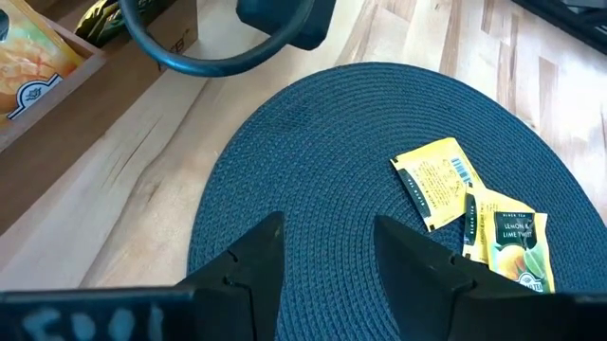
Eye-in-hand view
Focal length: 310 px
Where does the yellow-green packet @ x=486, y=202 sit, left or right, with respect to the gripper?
right
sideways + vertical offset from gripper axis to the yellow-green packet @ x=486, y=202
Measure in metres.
0.142 m right, then 0.056 m down
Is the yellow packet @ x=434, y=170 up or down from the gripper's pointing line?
down
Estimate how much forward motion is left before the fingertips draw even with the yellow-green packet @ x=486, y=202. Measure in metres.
approx. 0.140 m
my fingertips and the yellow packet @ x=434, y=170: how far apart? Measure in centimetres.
approx. 18.0 cm
